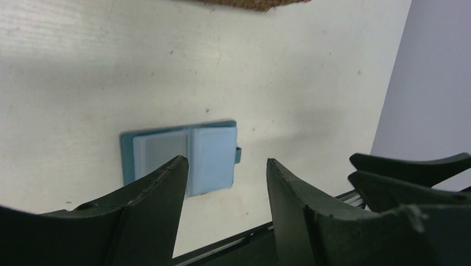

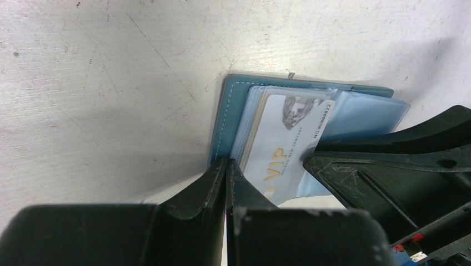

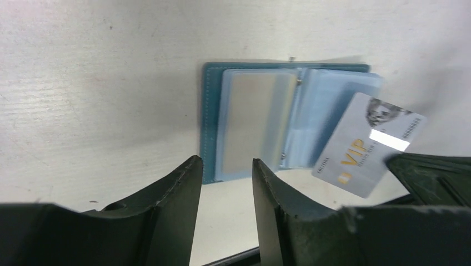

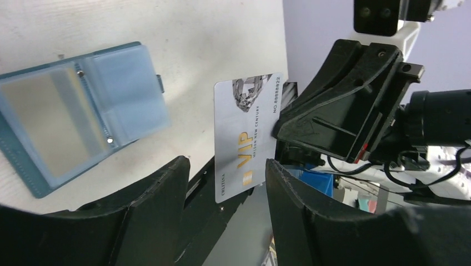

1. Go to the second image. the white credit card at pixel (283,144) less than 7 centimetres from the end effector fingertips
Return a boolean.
true
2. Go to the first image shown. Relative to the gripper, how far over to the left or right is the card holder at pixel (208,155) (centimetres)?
3.1 centimetres to the left
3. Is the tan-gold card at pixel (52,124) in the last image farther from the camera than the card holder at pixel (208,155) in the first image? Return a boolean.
false
